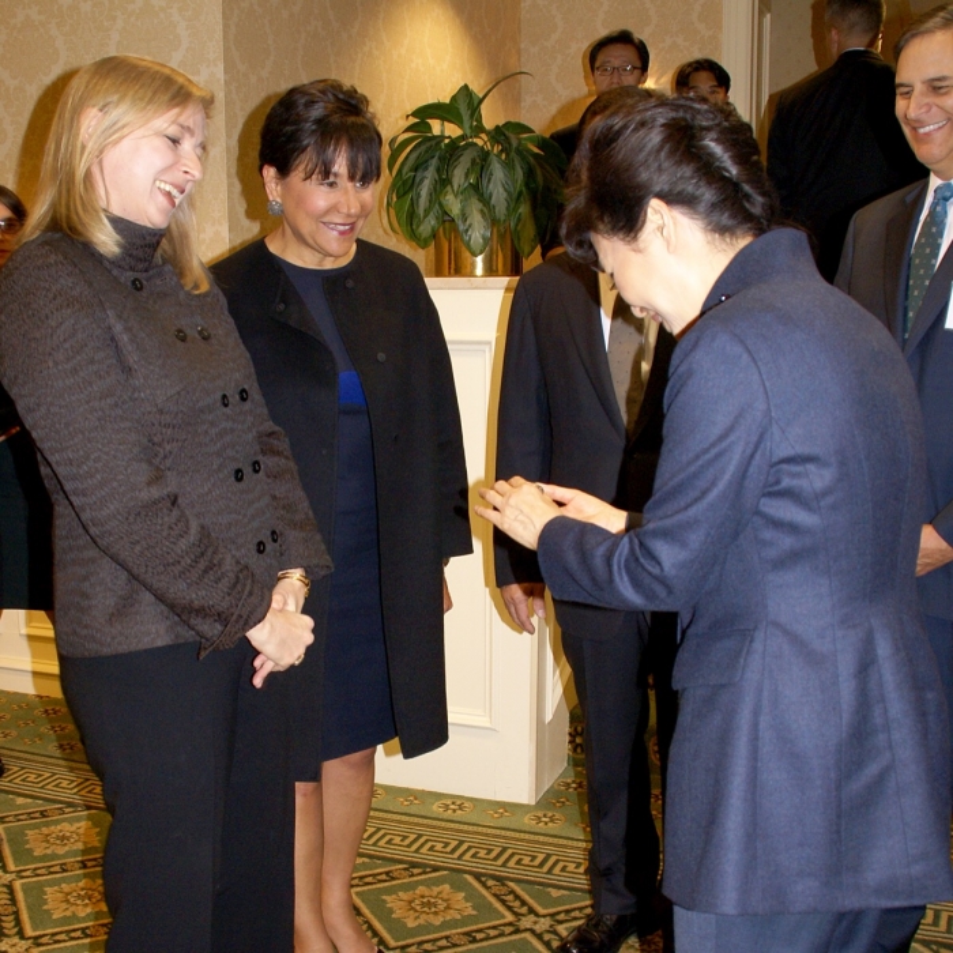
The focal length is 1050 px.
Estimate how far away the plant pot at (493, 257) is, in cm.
303.1
